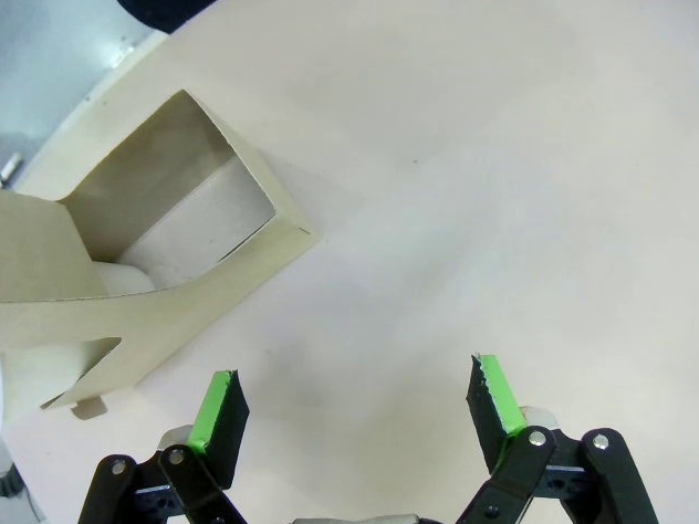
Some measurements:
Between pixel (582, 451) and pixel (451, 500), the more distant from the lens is pixel (451, 500).
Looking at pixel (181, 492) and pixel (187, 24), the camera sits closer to pixel (181, 492).
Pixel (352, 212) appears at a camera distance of 9.8 in.
